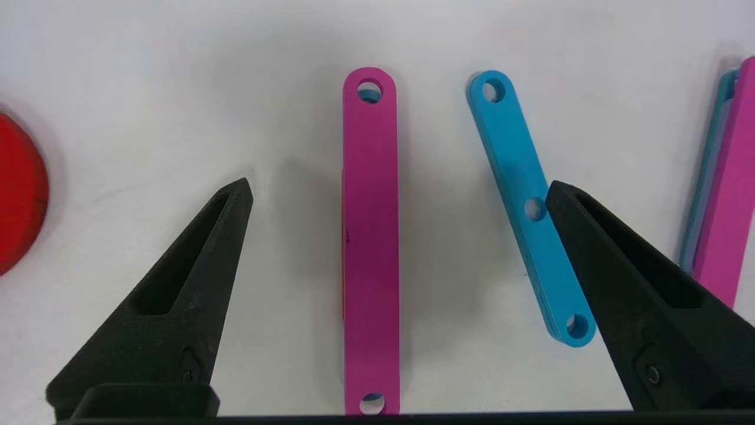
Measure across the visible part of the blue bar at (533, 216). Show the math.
Real size: about 11.7 cm
Endpoints: (483, 73), (579, 347)
Size in the image = sqrt((579 - 483)^2 + (347 - 73)^2) = 290 px
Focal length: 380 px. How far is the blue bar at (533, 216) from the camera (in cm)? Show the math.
Depth = focal length * real size / size in the image = 380 * 11.7 / 290 = 15.3 cm
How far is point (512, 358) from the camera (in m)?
0.155
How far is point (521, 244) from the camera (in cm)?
15.7
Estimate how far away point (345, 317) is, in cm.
13.4
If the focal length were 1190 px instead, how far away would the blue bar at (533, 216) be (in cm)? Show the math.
Depth = focal length * real size / size in the image = 1190 * 11.7 / 290 = 48.0 cm
